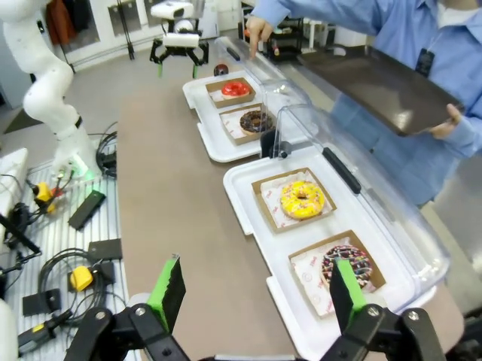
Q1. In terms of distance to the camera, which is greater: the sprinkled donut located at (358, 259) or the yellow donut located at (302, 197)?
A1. the yellow donut

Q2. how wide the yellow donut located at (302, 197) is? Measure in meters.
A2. 0.090 meters

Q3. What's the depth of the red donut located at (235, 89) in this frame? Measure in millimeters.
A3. 850 millimeters

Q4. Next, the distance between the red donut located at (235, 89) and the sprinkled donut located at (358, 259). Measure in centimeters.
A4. 64.6 centimeters

